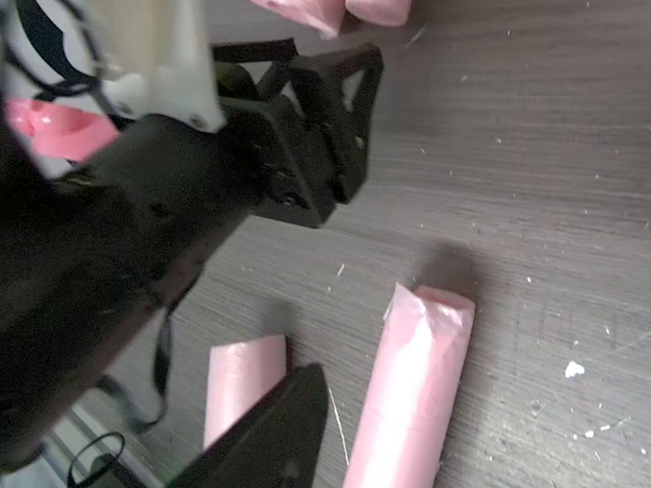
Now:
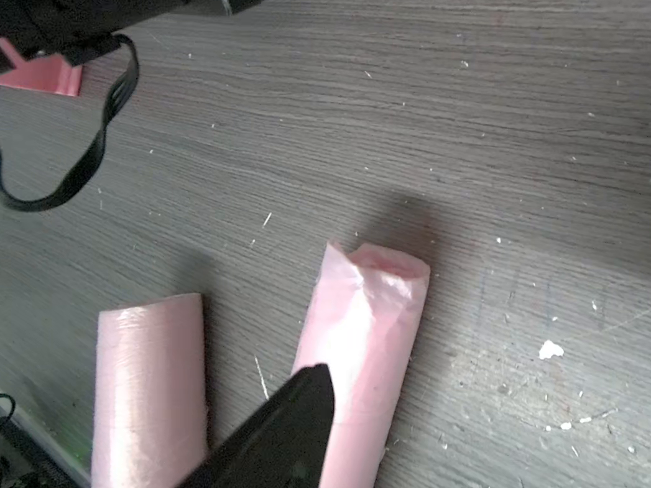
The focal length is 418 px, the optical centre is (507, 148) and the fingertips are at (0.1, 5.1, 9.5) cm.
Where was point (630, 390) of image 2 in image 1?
[639, 400]
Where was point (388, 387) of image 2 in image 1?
[444, 399]
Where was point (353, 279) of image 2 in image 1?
[418, 309]
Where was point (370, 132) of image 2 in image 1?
[424, 196]
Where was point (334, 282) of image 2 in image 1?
[402, 312]
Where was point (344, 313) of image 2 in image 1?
[410, 337]
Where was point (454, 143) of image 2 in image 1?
[491, 202]
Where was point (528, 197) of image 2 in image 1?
[551, 244]
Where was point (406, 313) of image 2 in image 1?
[458, 337]
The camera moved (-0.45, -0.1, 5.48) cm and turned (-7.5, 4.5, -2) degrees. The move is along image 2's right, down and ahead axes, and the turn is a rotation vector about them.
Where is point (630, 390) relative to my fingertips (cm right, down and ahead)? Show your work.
Same point in image 1: (639, 400)
Lens distortion: small
With the camera's turn undone = (639, 400) rotated by (7.5, -4.5, 2) degrees = (589, 330)
Disparity in y = 330 - 390 = -60 px
Pixels from centre = 330 - 148 = 182 px
Depth = (focal length * move down - pixels from centre * move ahead) / disparity = (418 * (-0.1) - 182 * 5.48) / (-60) = (-41.8 - 997.36) / (-60) = -1039.16 / (-60) = 17.3 cm
Right of the camera ~ 5.1 cm
Down from the camera ~ 9.4 cm
Offset = (right, down, depth) - fingertips = (5.1, 9.4, 17.3) - (0.1, 5.1, 9.5) = (5.0, 4.3, 7.8) cm
Between the fingers? no
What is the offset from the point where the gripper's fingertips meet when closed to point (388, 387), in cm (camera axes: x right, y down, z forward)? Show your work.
Same point in image 1: (444, 399)
Lens distortion: small
With the camera's turn undone = (444, 399) rotated by (7.5, -4.5, 2) degrees = (408, 330)
Disparity in y = 330 - 387 = -57 px
Pixels from centre = 330 - 148 = 182 px
Depth = (focal length * move down - pixels from centre * move ahead) / disparity = (418 * (-0.1) - 182 * 5.48) / (-57) = (-41.8 - 997.36) / (-57) = -1039.16 / (-57) = 18.2 cm
Right of the camera ~ -5.2 cm
Down from the camera ~ 9.7 cm
Offset = (right, down, depth) - fingertips = (-5.2, 9.7, 18.2) - (0.1, 5.1, 9.5) = (-5.3, 4.6, 8.7) cm
Between the fingers? no
